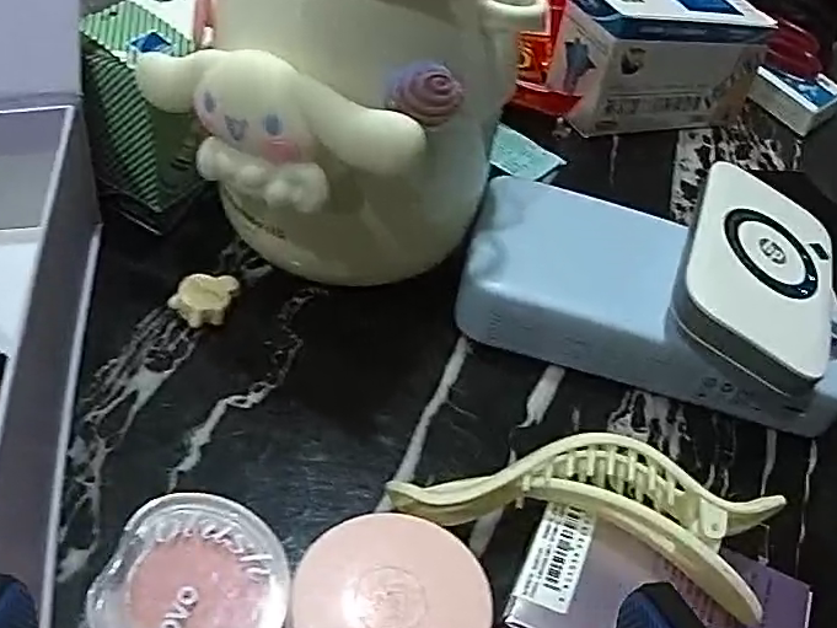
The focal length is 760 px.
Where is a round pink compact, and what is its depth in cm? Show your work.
Pixel: (387, 596)
Endpoints: (289, 612), (492, 612)
Size in pixels = 492 - 289 = 203 px
Real size ≈ 5.0 cm
Depth = focal length · real size / size in pixels = 760 · 5.0 / 203 = 18.7 cm
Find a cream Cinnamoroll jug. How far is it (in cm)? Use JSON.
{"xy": [347, 81], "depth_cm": 19.0}
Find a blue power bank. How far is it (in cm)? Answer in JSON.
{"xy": [565, 280], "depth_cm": 24.1}
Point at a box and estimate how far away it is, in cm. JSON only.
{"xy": [647, 53], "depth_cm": 31.1}
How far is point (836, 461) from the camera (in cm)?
23.6
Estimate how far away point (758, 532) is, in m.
0.217
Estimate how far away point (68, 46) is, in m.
0.231
